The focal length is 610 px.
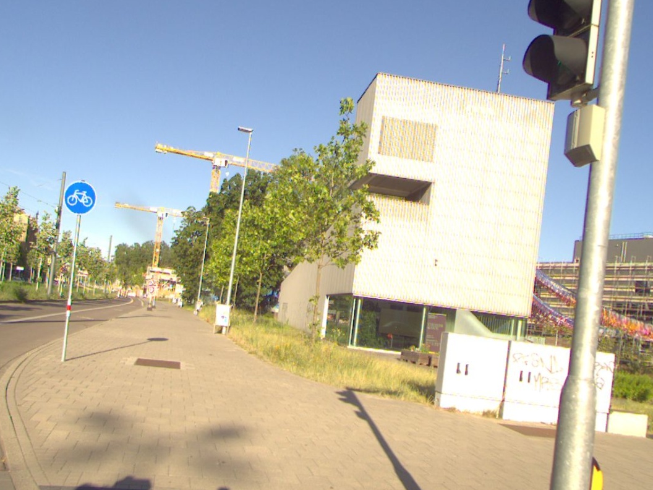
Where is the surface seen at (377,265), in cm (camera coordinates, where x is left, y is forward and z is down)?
(-253, 3111, 100)

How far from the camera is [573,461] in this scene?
8.02 meters

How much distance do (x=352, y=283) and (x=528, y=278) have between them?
9231mm

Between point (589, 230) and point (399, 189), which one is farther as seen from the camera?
point (399, 189)

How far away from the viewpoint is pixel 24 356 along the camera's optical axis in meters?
11.8

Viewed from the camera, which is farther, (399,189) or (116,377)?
(399,189)

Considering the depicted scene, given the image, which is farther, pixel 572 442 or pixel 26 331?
pixel 26 331

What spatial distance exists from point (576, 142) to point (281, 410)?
667 cm

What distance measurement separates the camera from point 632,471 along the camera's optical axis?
26.0 ft

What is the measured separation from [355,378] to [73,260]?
46.1 m

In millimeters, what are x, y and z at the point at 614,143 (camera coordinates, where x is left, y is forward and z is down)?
(-1272, 2860, -424)

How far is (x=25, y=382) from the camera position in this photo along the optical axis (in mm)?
8165

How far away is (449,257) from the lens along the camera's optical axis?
31810 mm

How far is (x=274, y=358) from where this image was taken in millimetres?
15575

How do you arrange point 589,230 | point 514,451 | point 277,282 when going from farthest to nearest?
1. point 277,282
2. point 514,451
3. point 589,230

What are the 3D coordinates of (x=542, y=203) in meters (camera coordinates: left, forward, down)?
(-11.10, 32.82, -1.97)

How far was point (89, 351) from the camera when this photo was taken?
1323 centimetres

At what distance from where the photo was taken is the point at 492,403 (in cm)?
1122

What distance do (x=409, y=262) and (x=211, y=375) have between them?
69.1 feet

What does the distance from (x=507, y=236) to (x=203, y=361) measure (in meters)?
22.5

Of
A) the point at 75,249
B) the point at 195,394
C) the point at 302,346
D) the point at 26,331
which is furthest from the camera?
the point at 75,249

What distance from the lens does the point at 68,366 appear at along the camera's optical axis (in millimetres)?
10262

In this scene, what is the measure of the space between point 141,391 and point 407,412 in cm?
436
